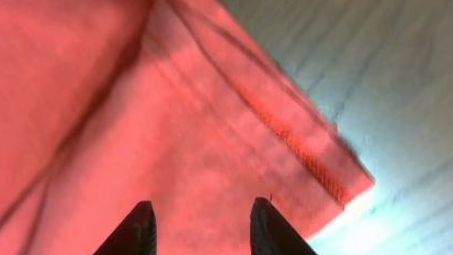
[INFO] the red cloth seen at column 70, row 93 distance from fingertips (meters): 0.094
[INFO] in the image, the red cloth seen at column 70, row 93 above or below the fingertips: above
